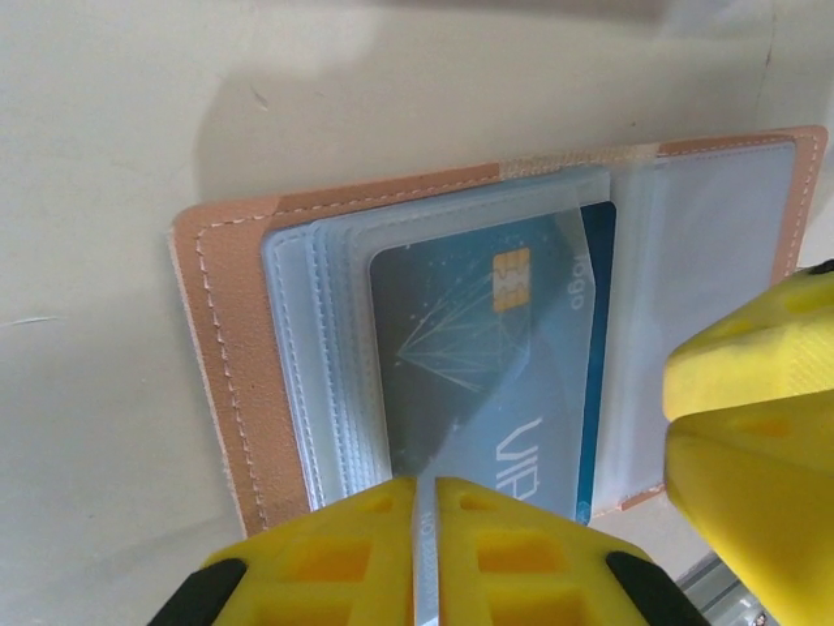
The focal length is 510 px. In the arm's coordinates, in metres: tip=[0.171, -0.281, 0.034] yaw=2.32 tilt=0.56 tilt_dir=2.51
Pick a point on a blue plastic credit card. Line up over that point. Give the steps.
Blue plastic credit card: pixel (455, 352)
Going straight down, the gripper lands at: (400, 475)
Offset right in the image ≈ 0.013 m
Offset up in the image ≈ 0.023 m
Image right, in the arm's axes = (cos(yaw), sin(yaw)) = (cos(2.32), sin(2.32)) = (-0.681, 0.732)
Image up, in the arm's axes = (-sin(yaw), cos(yaw)) = (-0.732, -0.681)
Move = offset right × image right + offset up × image up = 0.013 × (-0.681, 0.732) + 0.023 × (-0.732, -0.681) = (-0.026, -0.006) m
New position = tip + move = (0.171, -0.281) + (-0.026, -0.006) = (0.145, -0.287) m
Distance to move = √((-0.026)² + (-0.006)²) = 0.027 m
Lined up before moving (within 0.02 m)? 0.027 ≥ 0.02, so no
